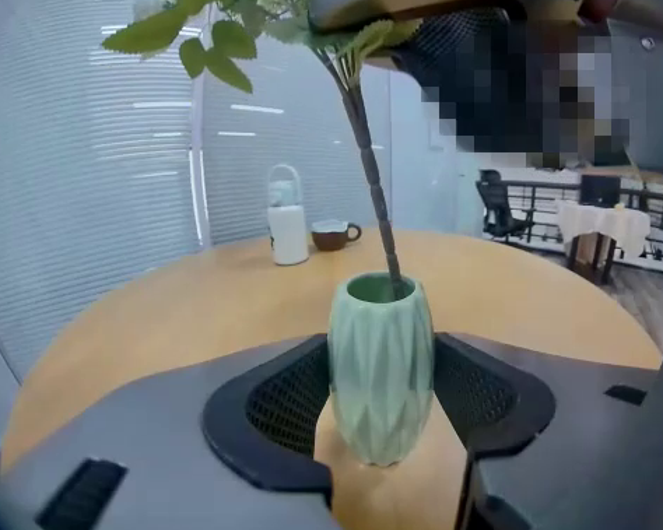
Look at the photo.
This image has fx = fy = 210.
Input: The point at (251, 235) to the pale green ribbed vase located at (381, 369), how far? I need it in inches.
Output: Between the point at (251, 235) and the pale green ribbed vase located at (381, 369), the distance is 35 inches.
Input: The pale green ribbed vase located at (381, 369) is how far from the camera? I need it in inches.
Output: In this image, the depth of the pale green ribbed vase located at (381, 369) is roughly 3 inches.
Input: Which is nearer in depth, the point at (498, 325) or the point at (304, 86)?
Output: In this photo, of the point at (498, 325) and the point at (304, 86), the one closer to the camera is the point at (498, 325).
